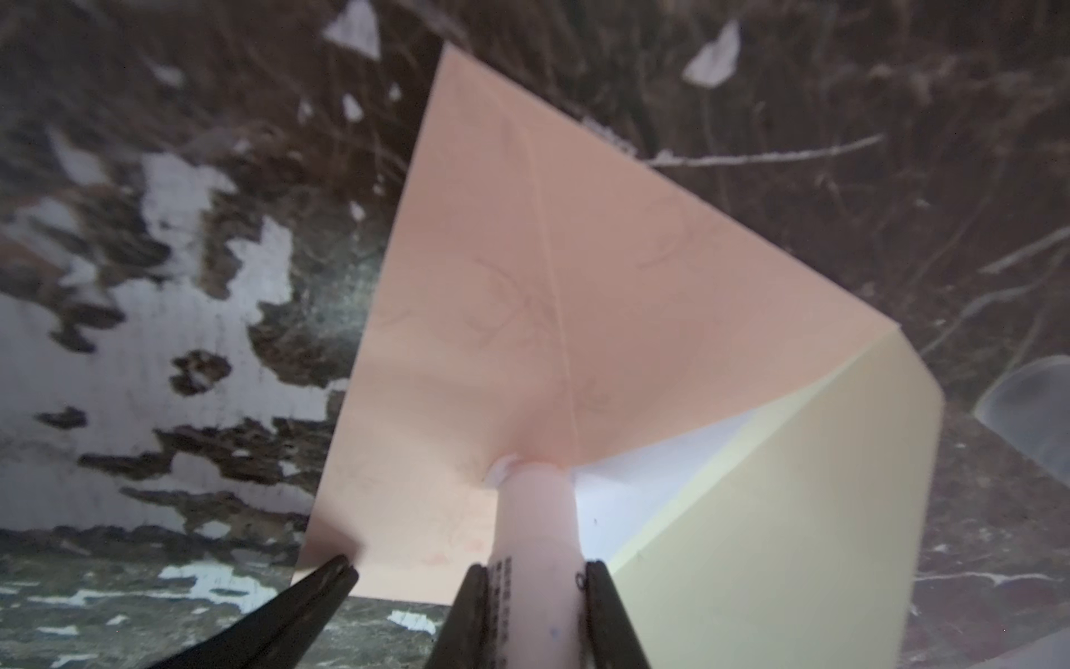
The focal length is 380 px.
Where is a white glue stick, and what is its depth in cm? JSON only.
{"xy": [536, 616], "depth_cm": 7.5}
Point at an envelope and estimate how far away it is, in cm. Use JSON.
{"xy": [592, 330], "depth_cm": 8.2}
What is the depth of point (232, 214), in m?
0.062
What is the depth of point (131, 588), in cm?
12.0
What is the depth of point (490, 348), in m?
0.082
